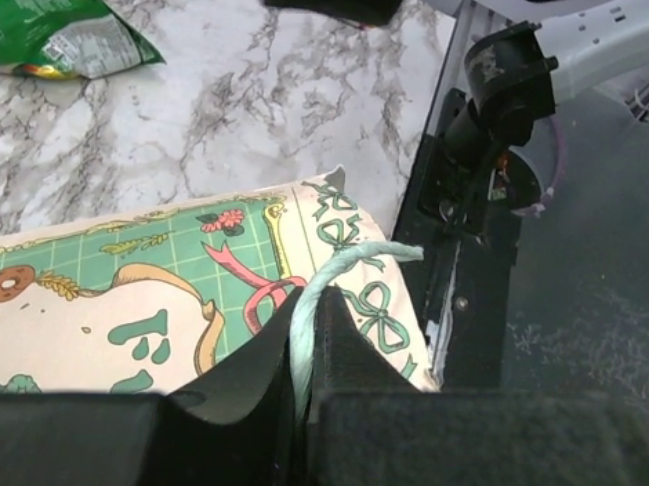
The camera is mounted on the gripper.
Q1. Camera distance of the paper bag @ x=101, y=293?
A: 668 mm
B: 372 mm
C: 208 mm
D: 1197 mm
A1. C

Q2. Camera distance of the surface at x=582, y=69?
A: 2081 mm
B: 448 mm
C: 748 mm
D: 1247 mm
A2. B

Q3. Camera distance of the surface at x=303, y=355?
A: 60 mm
B: 96 mm
A3. B

Q4. Camera distance of the surface at x=42, y=50?
A: 440 mm
B: 90 mm
C: 153 mm
D: 259 mm
A4. A

Q5. Camera distance of the surface at x=472, y=387?
A: 817 mm
B: 247 mm
C: 449 mm
A5. C

Q6. Camera distance of the surface at x=44, y=338?
A: 54 mm
B: 200 mm
C: 104 mm
D: 385 mm
A6. B

